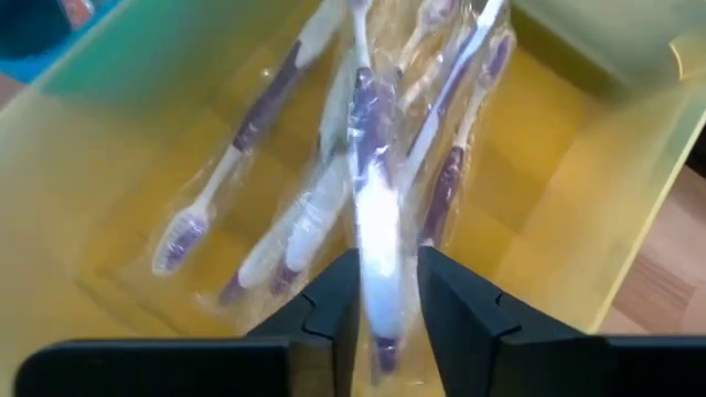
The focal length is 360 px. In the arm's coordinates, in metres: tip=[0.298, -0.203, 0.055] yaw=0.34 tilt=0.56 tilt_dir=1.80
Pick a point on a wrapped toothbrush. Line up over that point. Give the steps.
Wrapped toothbrush: pixel (375, 225)
Where the gripper would land: (390, 258)
Gap right in the image ≈ -0.005 m
Gap up in the image ≈ 0.010 m
Image right, in the arm's axes = (cos(yaw), sin(yaw)) = (cos(0.34), sin(0.34)) = (0.943, 0.333)
Image up, in the arm's axes = (-sin(yaw), cos(yaw)) = (-0.333, 0.943)
Move = gap right × image right + gap up × image up = -0.005 × (0.943, 0.333) + 0.010 × (-0.333, 0.943) = (-0.008, 0.008) m
Target = tip + move = (0.298, -0.203) + (-0.008, 0.008) = (0.290, -0.195) m
Distance to move = √((-0.008)² + 0.008²) = 0.011 m
Lined up already (within 0.02 m)? 0.011 < 0.02, so yes
